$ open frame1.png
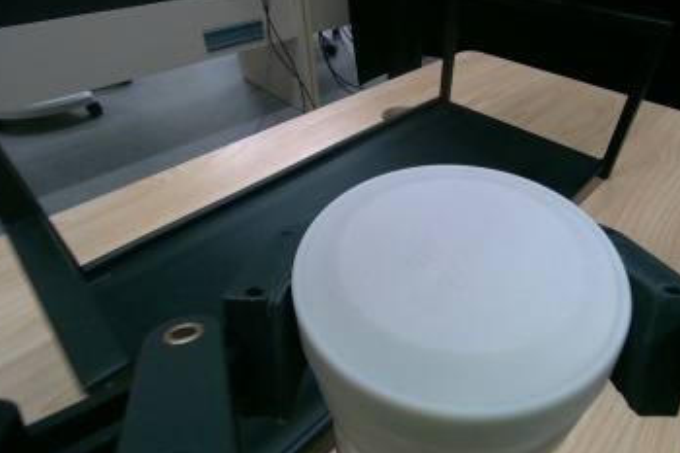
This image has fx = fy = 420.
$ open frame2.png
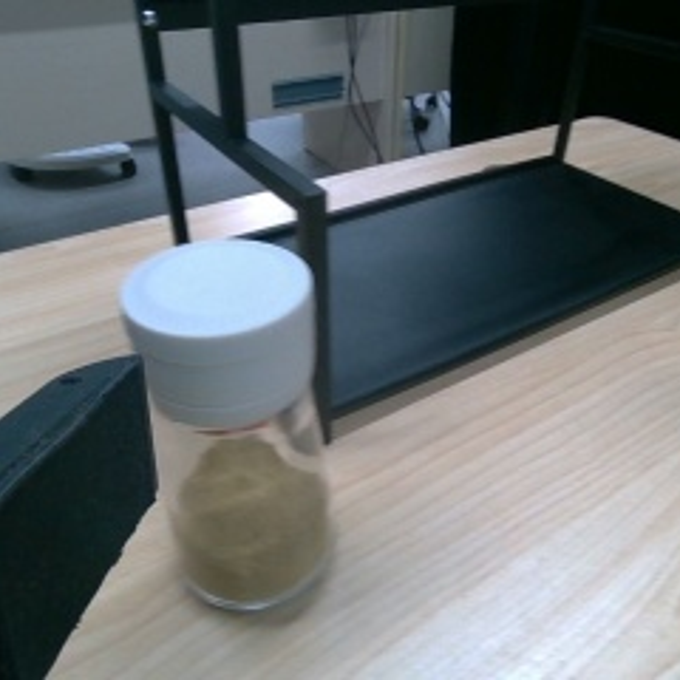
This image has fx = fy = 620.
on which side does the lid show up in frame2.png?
left

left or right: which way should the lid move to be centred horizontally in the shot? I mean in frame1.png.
left

